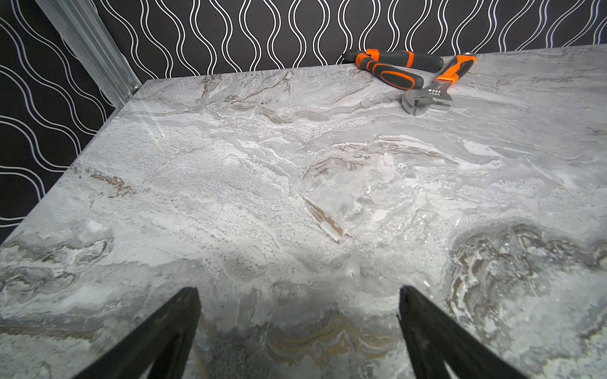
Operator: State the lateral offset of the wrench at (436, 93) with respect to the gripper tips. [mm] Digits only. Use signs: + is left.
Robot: -185
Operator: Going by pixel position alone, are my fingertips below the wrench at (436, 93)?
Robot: yes
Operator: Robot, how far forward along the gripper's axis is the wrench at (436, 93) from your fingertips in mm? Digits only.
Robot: 241
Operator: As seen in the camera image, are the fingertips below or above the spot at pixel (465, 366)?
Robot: above
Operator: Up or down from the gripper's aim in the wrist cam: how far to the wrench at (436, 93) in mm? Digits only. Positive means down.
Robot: -56
